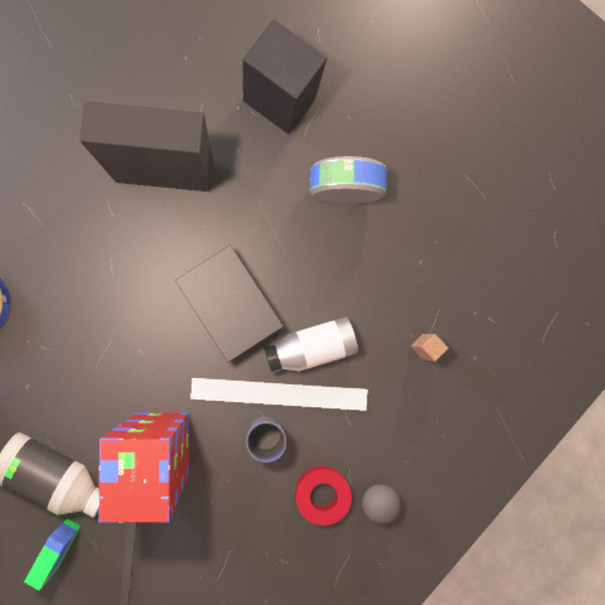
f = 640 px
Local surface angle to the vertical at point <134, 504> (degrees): 90
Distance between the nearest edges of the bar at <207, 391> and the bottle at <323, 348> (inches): 0.7
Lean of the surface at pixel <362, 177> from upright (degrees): 77
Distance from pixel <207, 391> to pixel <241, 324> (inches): 3.7
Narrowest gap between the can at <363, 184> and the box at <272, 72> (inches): 2.1
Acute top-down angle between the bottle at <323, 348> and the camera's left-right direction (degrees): 17
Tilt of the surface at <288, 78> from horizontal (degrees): 0
